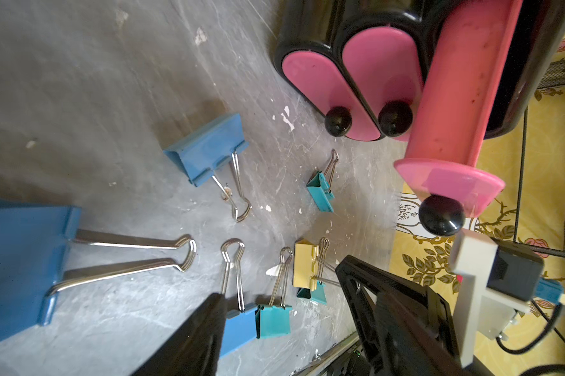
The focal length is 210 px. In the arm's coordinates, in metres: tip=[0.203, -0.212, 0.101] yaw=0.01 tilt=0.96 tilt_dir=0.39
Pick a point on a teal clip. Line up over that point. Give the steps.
Teal clip: at (274, 321)
Spot straight below the gripper: (190, 247)
Gap right in the picture ≈ 0.069 m
Gap up in the picture ≈ -0.096 m
Picture right, in the arm's axes = (cos(yaw), sin(yaw)) = (cos(0.01), sin(0.01)) = (1.000, 0.010)
Picture up, in the arm's axes = (-sin(yaw), cos(yaw)) = (-0.010, 1.000)
Move = gap right × picture right + gap up × picture up = 0.069 × (1.000, 0.010) + (-0.096) × (-0.010, 1.000) = (0.070, -0.095) m
Target = tip + move = (0.203, -0.212) + (0.070, -0.095) = (0.273, -0.307) m
Distance to move = √(0.070² + (-0.095)²) = 0.118 m
Lined up before moving (within 0.02 m)? 0.118 ≥ 0.02, so no
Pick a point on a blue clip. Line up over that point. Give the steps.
Blue clip: at (238, 331)
Spot straight below the gripper: (190, 247)
Gap right in the picture ≈ 0.025 m
Gap up in the picture ≈ -0.073 m
Picture right, in the arm's axes = (cos(yaw), sin(yaw)) = (cos(0.01), sin(0.01)) = (1.000, 0.010)
Picture up, in the arm's axes = (-sin(yaw), cos(yaw)) = (-0.010, 1.000)
Move = gap right × picture right + gap up × picture up = 0.025 × (1.000, 0.010) + (-0.073) × (-0.010, 1.000) = (0.026, -0.073) m
Target = tip + move = (0.203, -0.212) + (0.026, -0.073) = (0.229, -0.285) m
Distance to move = √(0.026² + (-0.073)²) = 0.077 m
Lined up before moving (within 0.02 m)? 0.077 ≥ 0.02, so no
